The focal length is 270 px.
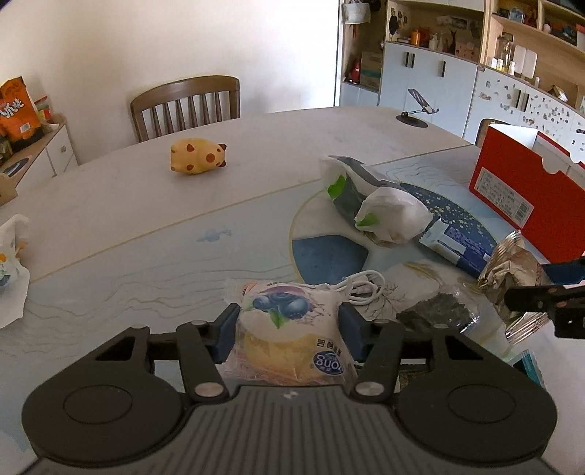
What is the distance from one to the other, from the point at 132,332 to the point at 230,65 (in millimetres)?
1210

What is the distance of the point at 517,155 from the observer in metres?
0.25

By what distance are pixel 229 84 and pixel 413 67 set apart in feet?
6.12

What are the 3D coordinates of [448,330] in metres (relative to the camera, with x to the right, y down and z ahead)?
(0.057, 0.031, 0.084)

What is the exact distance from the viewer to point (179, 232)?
10.57 inches

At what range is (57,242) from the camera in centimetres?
25.5

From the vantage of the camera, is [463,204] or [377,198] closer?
[377,198]

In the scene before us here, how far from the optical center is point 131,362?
0.07 m

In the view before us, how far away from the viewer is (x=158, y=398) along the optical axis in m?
0.05

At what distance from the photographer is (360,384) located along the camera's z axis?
6.1 cm

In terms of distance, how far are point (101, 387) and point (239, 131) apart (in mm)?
495

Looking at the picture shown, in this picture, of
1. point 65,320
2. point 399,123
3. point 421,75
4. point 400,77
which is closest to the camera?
point 65,320

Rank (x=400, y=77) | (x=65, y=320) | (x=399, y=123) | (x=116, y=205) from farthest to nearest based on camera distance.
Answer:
1. (x=400, y=77)
2. (x=399, y=123)
3. (x=116, y=205)
4. (x=65, y=320)

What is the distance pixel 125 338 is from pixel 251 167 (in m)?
0.32

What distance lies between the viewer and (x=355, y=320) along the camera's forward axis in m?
0.11

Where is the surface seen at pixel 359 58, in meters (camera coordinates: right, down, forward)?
(0.760, -2.038, 2.447)

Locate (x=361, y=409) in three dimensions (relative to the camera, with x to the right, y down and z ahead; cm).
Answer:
(1.6, 3.7, 5.2)

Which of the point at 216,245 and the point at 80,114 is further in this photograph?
the point at 80,114

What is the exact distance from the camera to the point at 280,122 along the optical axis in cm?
51.0

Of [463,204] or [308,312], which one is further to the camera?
[463,204]

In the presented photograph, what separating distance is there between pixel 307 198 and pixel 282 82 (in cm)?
109.2

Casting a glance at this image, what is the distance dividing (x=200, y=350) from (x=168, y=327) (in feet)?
0.43

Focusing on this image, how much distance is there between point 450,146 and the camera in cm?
48.3
